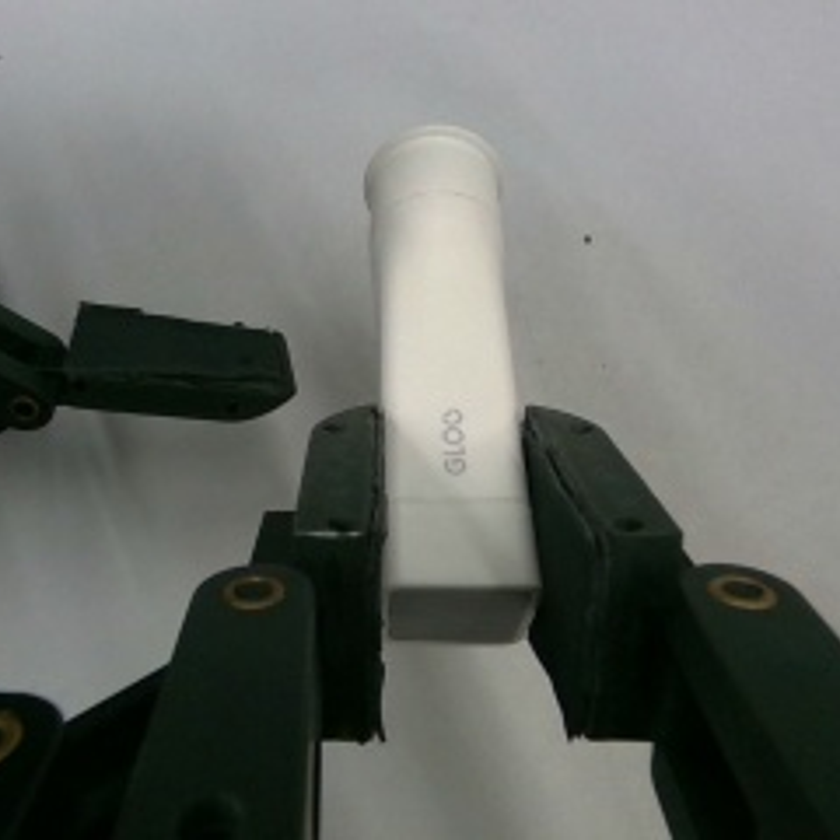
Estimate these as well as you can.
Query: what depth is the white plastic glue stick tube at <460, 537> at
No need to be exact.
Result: 8cm
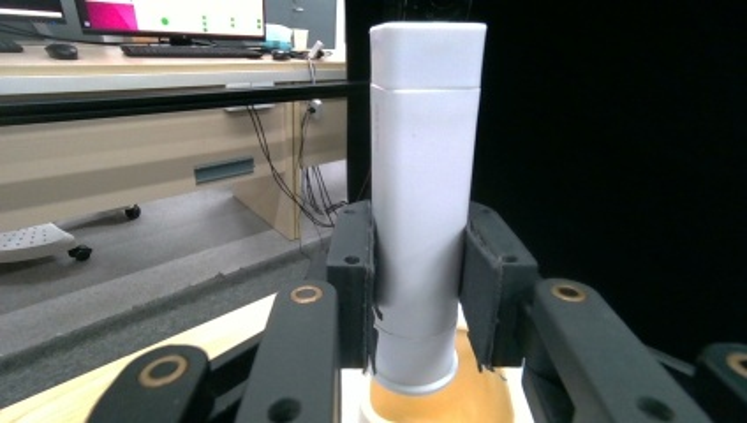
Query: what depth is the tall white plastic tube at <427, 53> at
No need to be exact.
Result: 8cm
